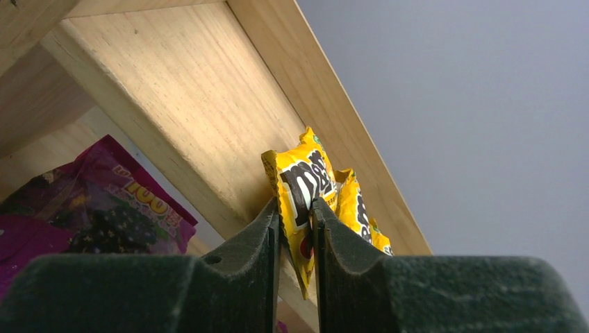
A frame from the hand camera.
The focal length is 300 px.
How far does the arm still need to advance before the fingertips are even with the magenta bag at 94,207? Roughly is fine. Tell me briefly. Close to 38 millimeters.
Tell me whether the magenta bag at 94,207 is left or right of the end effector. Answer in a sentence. It's left for the magenta bag at 94,207.
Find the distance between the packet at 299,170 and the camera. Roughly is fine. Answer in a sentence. That's 146 millimeters.
